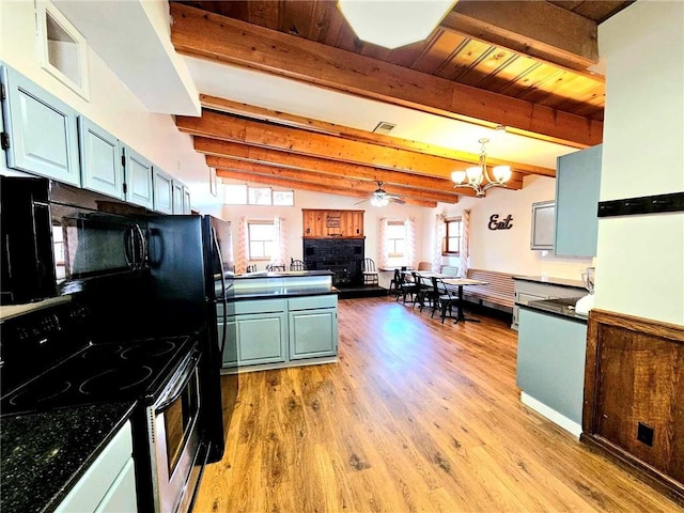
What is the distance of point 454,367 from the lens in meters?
3.39

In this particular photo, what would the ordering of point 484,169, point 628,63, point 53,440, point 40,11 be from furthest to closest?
point 484,169, point 628,63, point 40,11, point 53,440

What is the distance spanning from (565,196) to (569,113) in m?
1.08

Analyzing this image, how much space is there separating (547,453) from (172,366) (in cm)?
240

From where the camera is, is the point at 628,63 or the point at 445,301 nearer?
the point at 628,63

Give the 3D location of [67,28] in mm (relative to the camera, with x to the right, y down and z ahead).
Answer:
(-1312, -1092, 1438)

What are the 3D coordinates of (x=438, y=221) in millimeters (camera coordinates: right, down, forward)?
(2480, -891, 7703)

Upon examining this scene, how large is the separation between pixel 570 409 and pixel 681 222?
1.47 m

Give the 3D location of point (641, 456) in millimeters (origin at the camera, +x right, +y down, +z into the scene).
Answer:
(1787, 1195, 1791)

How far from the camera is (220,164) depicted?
5734mm

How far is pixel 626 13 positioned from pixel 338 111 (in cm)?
209

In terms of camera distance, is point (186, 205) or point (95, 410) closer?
point (95, 410)

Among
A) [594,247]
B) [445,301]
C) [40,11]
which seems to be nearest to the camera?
[40,11]

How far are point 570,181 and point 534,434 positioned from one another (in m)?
1.93

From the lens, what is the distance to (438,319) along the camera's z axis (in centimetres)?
554

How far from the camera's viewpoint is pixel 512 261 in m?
5.73

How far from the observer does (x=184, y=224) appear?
187cm

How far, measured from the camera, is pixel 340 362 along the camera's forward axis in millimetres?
3555

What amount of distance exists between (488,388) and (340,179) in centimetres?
498

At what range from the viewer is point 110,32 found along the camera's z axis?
5.01ft

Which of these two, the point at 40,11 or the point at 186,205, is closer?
the point at 40,11

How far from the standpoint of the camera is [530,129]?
2705 millimetres

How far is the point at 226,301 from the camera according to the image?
2330 millimetres
